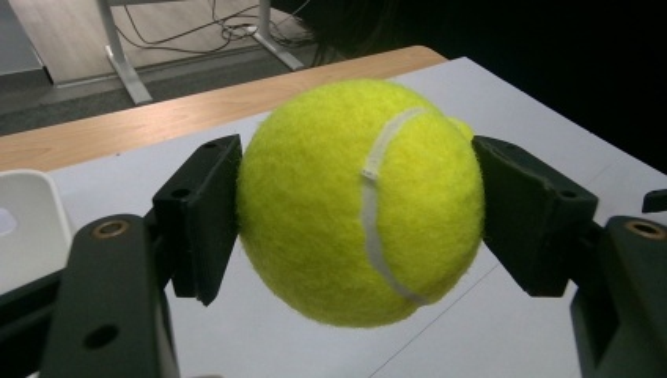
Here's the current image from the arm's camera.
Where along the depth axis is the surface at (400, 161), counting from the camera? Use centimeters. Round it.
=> 8 cm
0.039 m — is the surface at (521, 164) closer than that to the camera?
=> no
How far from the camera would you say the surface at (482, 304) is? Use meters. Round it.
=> 0.29 m
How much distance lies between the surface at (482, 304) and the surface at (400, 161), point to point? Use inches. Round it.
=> 10 in
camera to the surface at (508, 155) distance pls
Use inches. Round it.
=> 4 in
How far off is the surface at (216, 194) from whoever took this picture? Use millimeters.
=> 86 mm
